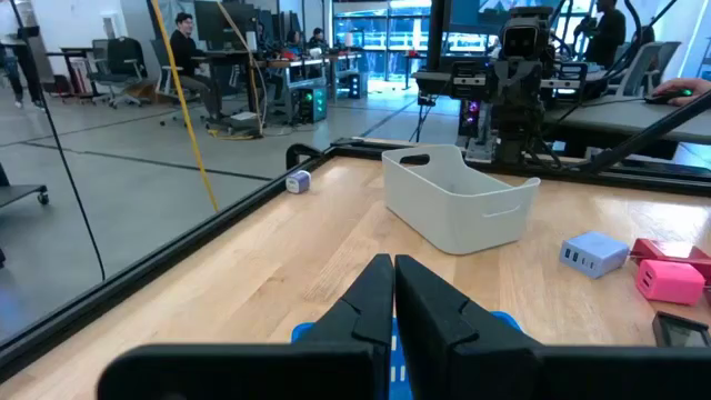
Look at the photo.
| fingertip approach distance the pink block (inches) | 8.0 |
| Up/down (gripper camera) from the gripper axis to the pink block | down |
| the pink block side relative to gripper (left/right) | right |
